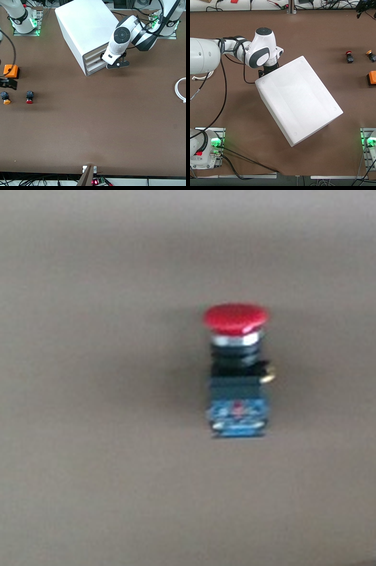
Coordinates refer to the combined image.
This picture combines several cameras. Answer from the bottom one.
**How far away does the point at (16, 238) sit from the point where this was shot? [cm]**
46cm

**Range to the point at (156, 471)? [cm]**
50cm

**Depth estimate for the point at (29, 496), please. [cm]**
52cm

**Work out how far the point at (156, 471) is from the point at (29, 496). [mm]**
88mm

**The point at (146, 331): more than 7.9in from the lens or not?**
yes

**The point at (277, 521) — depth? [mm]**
508mm

